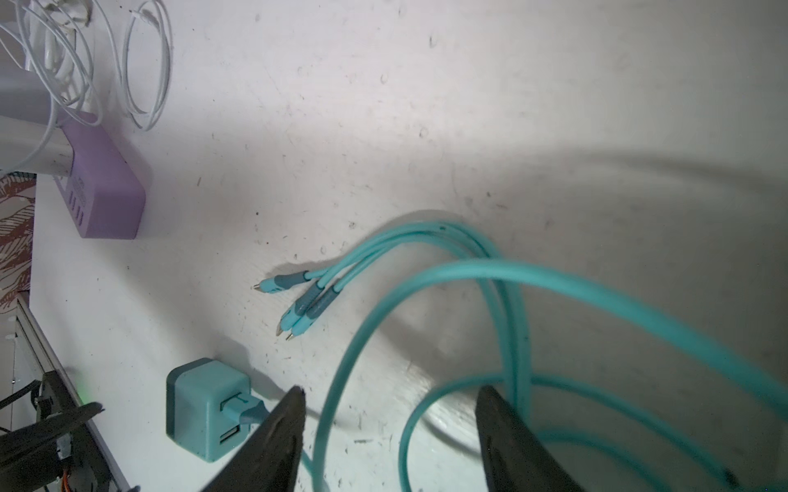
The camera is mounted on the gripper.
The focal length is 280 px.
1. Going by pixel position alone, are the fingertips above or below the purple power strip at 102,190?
In the 2D image, the fingertips are below the purple power strip at 102,190.
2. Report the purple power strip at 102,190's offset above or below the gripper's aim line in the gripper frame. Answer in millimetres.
The gripper should go 24 millimetres up.
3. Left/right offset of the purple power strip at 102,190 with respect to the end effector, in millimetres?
I'd say 222 millimetres to the left.
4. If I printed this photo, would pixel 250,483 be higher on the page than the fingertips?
No.
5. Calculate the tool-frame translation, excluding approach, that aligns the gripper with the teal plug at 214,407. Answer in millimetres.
It's 96 millimetres to the left and 56 millimetres down.
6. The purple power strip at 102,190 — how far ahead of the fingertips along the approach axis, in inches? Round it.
That'd be 6 inches.
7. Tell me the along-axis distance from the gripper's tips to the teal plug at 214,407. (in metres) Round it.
The teal plug at 214,407 is 0.04 metres ahead.
